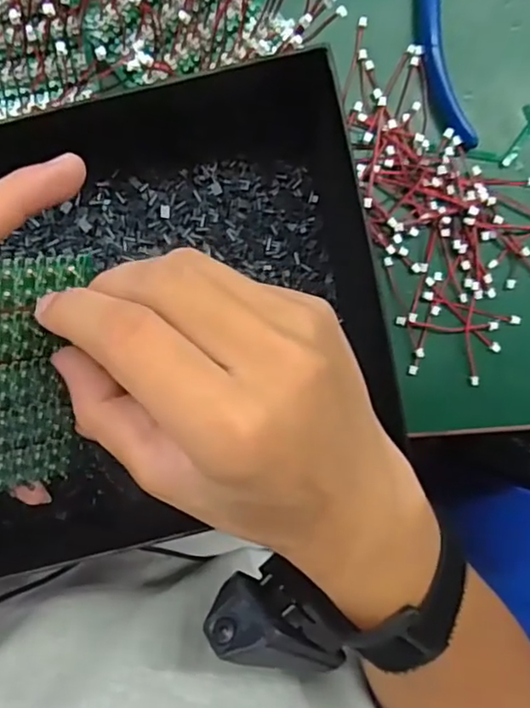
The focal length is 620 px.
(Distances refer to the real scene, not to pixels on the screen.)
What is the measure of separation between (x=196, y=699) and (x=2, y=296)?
19.0 cm

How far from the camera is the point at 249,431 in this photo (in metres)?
0.153

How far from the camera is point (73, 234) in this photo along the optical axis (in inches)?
11.20

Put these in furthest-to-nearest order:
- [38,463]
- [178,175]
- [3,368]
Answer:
[178,175] > [38,463] > [3,368]

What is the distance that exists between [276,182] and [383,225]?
3.05 inches

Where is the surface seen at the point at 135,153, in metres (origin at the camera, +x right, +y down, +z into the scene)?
(-0.063, -0.095, 0.295)

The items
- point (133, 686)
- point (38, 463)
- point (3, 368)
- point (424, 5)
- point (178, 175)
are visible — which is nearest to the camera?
point (3, 368)

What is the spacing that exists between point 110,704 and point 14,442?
11.7 centimetres

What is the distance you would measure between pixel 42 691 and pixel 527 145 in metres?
0.369

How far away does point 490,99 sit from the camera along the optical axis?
362 mm

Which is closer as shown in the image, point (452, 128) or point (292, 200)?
point (292, 200)

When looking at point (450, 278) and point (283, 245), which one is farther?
point (450, 278)

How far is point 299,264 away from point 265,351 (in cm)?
15.2

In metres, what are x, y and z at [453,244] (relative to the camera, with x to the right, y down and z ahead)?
(0.102, -0.059, 0.357)

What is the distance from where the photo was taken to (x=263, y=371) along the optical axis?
0.160 m

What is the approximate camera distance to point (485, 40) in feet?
1.189

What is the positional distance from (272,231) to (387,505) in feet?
0.491

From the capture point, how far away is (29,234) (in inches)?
10.98

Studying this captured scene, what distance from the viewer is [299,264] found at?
30.7 cm

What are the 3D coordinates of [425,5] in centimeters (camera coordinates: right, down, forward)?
(8.3, -18.3, 34.9)

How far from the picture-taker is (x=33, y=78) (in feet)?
1.035

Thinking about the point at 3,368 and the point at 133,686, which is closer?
the point at 3,368

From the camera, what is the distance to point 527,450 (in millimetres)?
741
